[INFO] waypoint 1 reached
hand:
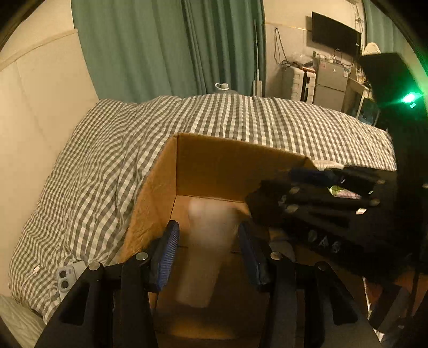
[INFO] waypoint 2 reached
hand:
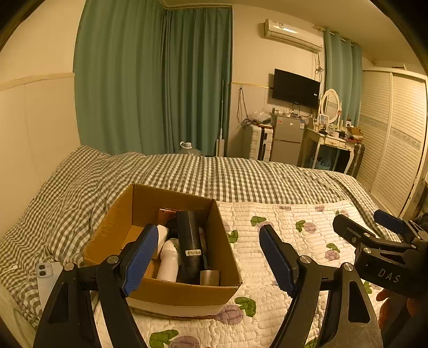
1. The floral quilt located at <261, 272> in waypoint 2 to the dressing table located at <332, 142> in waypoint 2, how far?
2106 millimetres
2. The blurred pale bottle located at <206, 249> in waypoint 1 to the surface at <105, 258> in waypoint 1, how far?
155 millimetres
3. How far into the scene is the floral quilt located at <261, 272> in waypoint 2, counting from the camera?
293 millimetres
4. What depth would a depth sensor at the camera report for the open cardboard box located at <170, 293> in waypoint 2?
144 millimetres
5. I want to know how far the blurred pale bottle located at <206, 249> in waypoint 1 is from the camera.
199 millimetres
